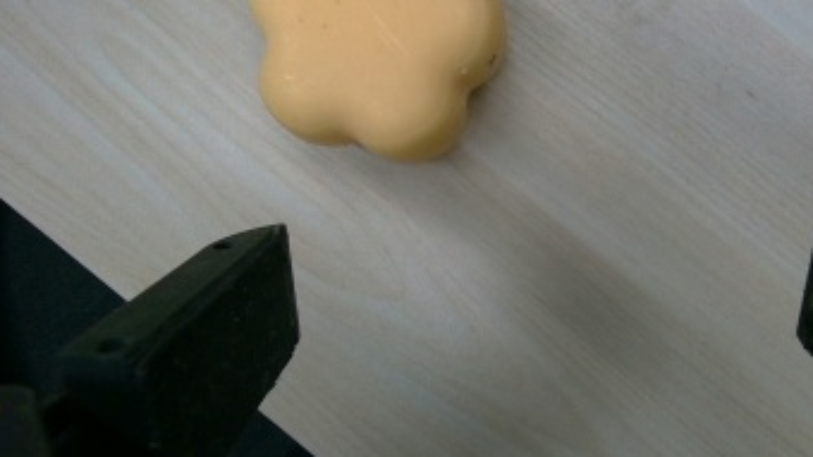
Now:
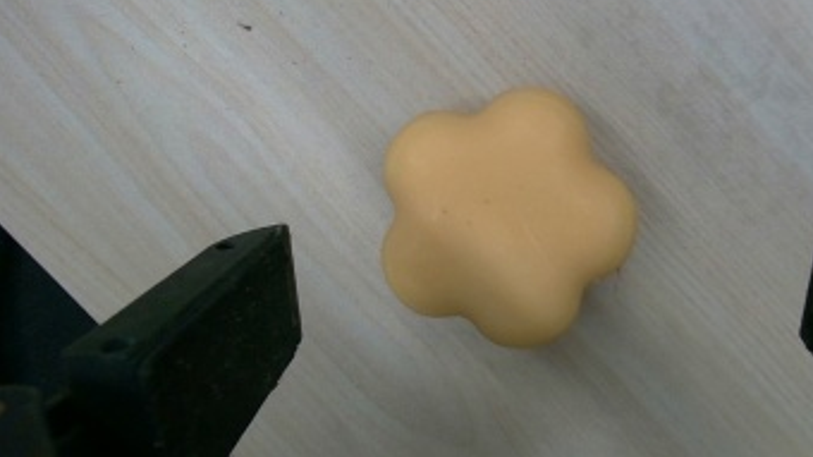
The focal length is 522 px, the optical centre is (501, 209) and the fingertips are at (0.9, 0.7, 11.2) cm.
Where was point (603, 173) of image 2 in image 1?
out of view
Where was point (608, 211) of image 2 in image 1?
out of view
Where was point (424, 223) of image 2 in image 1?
[285, 36]
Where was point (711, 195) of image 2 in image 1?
[597, 2]
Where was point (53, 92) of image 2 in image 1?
out of view
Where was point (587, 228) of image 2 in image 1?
[437, 12]
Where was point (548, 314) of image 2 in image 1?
[416, 105]
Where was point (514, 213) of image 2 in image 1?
[365, 8]
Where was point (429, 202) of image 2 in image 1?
[286, 13]
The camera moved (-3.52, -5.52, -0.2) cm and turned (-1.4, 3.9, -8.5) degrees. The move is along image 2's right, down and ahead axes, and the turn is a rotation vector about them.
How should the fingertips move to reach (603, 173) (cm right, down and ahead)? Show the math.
Match in image 1: out of view, so can't triangulate
Estimated depth ≈ 12.5 cm
Right of the camera = (x − centre x) × depth ÷ focal length = (603 − 501) × 12.5 ÷ 522 = 2.4 cm
Down from the camera = (y − centre y) × depth ÷ focal length = (173 − 209) × 12.5 ÷ 522 = -0.9 cm
Offset = (right, down, depth) − fingertips = (2.4, -0.9, 12.5) − (0.9, 0.7, 11.2) = (1.5, -1.6, 1.3) cm
Is that point where the fingertips would close? no
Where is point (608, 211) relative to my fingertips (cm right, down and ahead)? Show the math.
Match in image 1: out of view, so can't triangulate
Estimated depth ≈ 12.1 cm
Right of the camera = (x − centre x) × depth ÷ focal length = (608 − 501) × 12.1 ÷ 522 = 2.5 cm
Down from the camera = (y − centre y) × depth ÷ focal length = (211 − 209) × 12.1 ÷ 522 = 0.0 cm
Offset = (right, down, depth) − fingertips = (2.5, 0.0, 12.1) − (0.9, 0.7, 11.2) = (1.6, -0.7, 0.9) cm
Is that point where the fingertips would close? maybe
